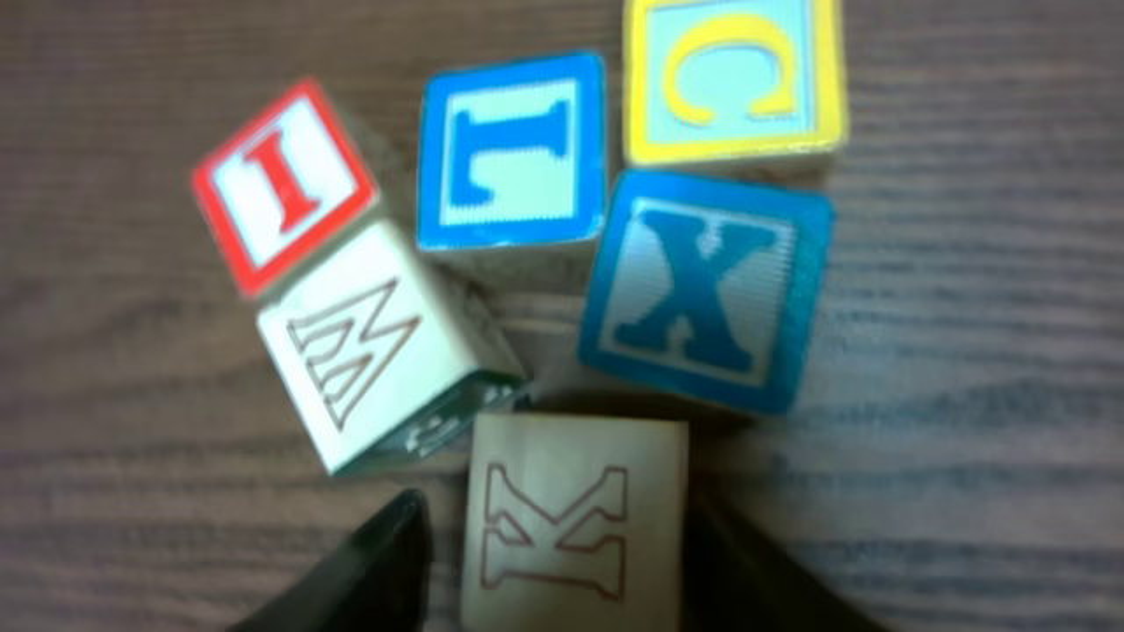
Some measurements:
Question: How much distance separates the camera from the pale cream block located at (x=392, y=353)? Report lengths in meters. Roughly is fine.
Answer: Approx. 0.09 meters

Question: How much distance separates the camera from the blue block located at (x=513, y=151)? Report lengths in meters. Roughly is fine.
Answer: Approx. 0.09 meters

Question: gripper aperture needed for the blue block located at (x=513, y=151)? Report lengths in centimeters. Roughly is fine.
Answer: Approx. 3 centimeters

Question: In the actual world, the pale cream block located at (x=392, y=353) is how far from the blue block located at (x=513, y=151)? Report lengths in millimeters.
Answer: Approx. 36 millimeters

